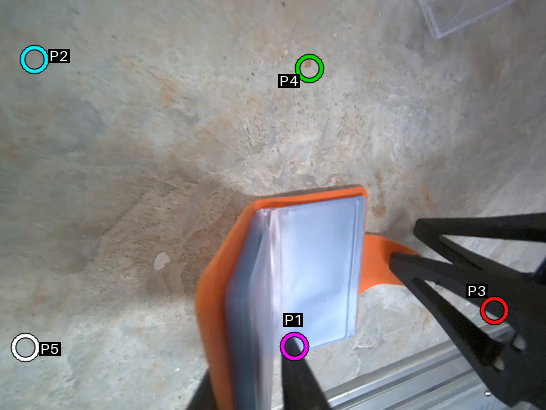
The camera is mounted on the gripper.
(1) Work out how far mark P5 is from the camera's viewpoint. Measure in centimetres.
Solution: 10
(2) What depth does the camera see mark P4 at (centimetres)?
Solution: 12
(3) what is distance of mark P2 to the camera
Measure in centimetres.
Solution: 8
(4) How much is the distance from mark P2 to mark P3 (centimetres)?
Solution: 21
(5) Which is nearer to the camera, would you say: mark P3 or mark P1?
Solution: mark P1
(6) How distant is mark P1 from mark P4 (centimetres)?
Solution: 12
